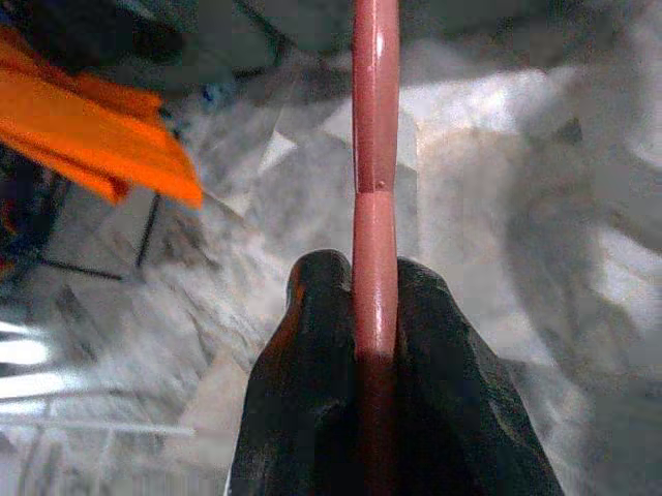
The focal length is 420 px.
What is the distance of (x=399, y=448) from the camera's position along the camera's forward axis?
0.064m

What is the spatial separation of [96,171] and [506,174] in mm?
765

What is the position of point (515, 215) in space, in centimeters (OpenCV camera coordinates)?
(34.2, -5.9, 79.3)

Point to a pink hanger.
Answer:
[375,156]

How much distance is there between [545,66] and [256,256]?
78.3cm

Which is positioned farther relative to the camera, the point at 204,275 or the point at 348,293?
the point at 204,275

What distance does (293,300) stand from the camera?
0.245 ft

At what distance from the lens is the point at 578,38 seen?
850 millimetres

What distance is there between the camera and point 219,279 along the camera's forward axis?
3.722 ft

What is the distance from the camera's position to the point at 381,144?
0.078 metres

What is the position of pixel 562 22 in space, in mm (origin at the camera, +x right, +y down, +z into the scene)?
(473, -468, 870)

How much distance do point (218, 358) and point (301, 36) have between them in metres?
0.822

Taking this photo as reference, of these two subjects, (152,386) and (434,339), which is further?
(152,386)

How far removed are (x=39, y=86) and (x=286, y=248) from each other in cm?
59.4

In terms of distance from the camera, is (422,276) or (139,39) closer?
(422,276)

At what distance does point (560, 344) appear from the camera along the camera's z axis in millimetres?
694

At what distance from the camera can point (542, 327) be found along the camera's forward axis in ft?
2.342

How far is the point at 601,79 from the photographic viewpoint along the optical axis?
0.814 m
